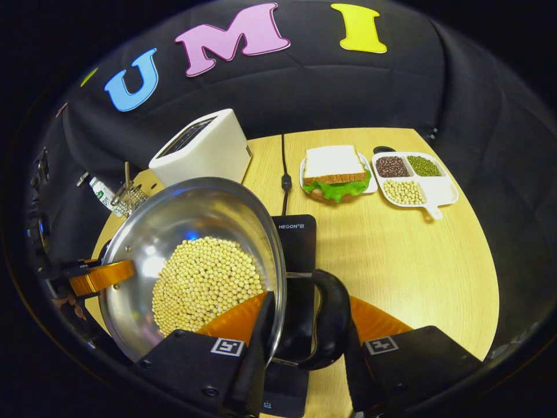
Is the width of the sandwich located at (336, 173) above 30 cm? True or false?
false
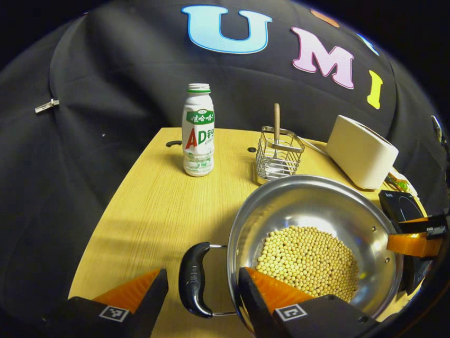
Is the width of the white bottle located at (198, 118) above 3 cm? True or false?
true
